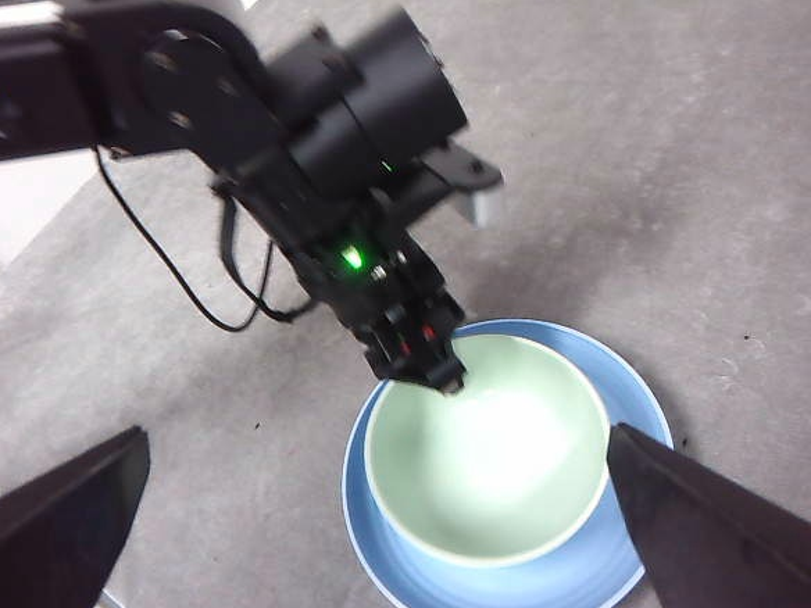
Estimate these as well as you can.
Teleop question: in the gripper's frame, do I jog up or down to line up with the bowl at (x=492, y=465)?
down
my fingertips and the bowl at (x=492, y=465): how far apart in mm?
297 millimetres
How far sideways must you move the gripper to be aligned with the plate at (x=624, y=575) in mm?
128 millimetres to the right
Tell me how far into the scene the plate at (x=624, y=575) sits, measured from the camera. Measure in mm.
328 millimetres
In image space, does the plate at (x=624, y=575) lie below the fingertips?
yes
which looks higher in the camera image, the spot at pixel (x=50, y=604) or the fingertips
the fingertips
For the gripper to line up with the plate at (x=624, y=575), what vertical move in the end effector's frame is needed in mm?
183 millimetres down
